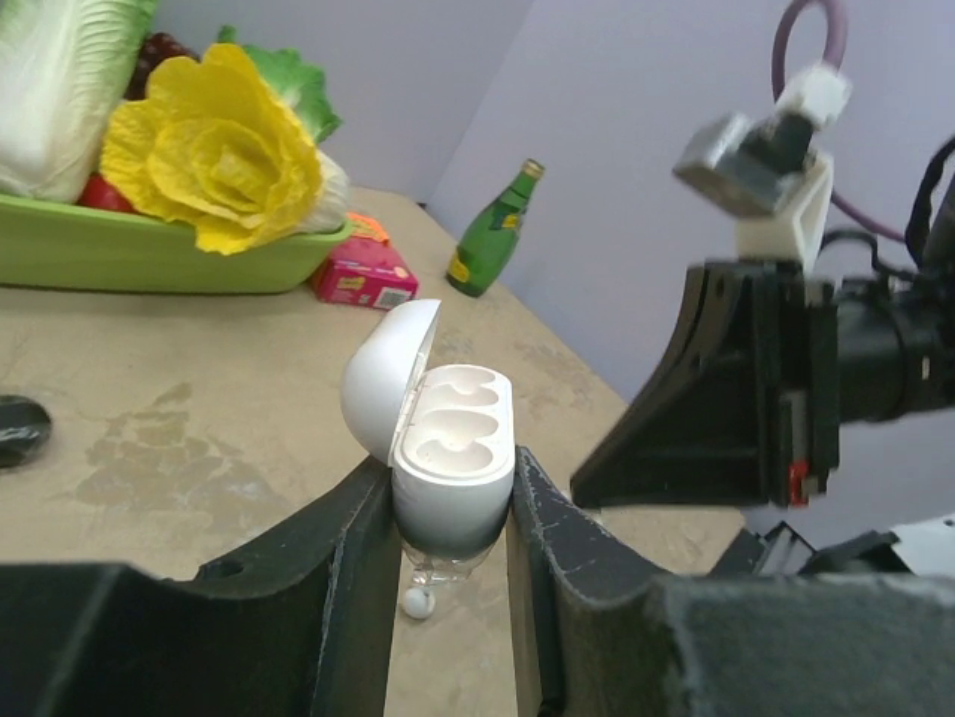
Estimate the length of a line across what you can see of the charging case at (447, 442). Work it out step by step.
Physical size ≈ 5.1 cm
Edges: (385, 316), (495, 539)
Size in pixels = √((495 − 385)² + (539 − 316)²) = 249 px
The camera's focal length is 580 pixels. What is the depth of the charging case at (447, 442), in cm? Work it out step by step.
Depth = focal length × physical size / size in pixels = 580 × 5.1 / 249 = 11.9 cm
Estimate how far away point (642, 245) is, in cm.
78.3
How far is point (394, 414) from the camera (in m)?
0.11
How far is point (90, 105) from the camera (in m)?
0.38
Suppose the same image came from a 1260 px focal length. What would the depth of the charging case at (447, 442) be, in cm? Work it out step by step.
Depth = focal length × physical size / size in pixels = 1260 × 5.1 / 249 = 25.8 cm
